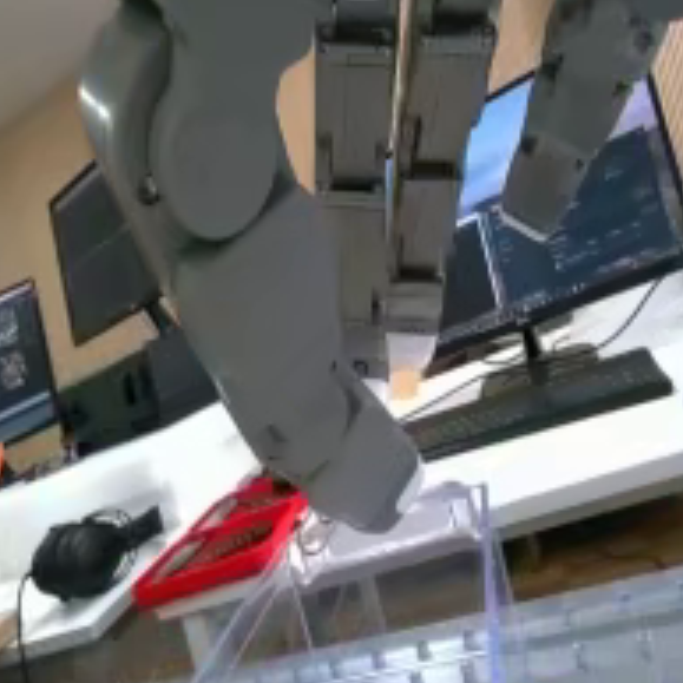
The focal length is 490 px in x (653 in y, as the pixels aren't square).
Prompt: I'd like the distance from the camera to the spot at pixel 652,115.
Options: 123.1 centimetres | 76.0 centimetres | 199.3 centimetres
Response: 76.0 centimetres

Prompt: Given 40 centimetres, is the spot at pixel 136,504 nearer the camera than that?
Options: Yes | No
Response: No

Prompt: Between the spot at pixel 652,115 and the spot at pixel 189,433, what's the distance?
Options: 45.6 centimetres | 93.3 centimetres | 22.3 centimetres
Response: 93.3 centimetres

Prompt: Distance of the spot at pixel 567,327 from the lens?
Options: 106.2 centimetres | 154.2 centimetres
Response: 106.2 centimetres

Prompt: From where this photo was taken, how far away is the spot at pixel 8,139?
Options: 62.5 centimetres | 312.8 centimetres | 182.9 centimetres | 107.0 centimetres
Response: 312.8 centimetres

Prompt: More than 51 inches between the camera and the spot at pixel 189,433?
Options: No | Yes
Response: No

